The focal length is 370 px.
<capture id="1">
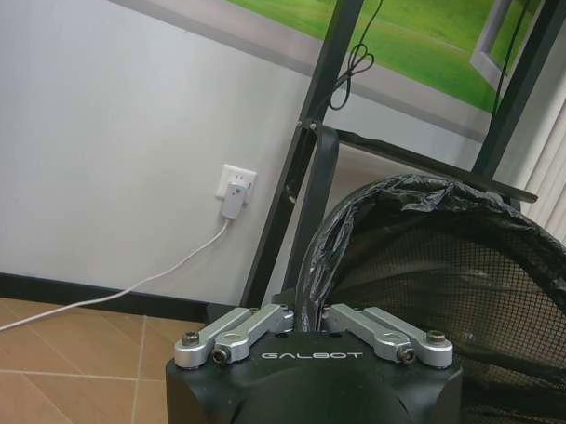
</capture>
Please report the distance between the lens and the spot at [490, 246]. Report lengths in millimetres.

269 mm

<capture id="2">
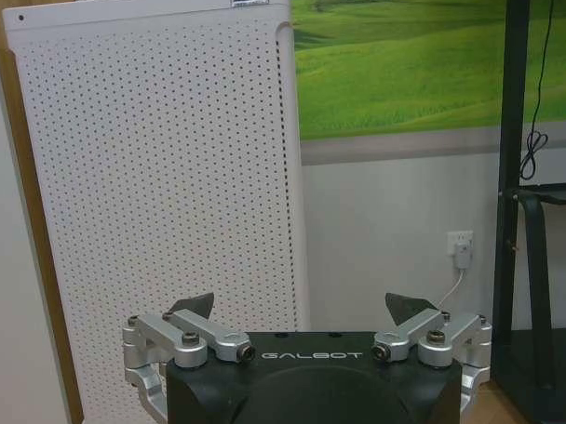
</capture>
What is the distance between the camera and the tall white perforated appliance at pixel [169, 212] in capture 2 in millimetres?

754 mm

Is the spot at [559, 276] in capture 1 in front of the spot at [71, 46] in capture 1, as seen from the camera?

yes

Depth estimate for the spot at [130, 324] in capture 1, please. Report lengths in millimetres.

885 mm

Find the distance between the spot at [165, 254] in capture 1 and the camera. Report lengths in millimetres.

908 mm

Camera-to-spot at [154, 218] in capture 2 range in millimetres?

759 mm

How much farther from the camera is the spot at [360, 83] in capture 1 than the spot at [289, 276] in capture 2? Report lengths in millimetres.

151 mm

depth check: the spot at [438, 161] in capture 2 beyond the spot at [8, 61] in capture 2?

yes

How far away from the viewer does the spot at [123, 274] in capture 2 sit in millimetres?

789 mm

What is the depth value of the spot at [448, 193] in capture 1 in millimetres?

253 mm

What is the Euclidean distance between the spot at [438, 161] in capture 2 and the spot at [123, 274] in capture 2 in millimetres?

990 mm

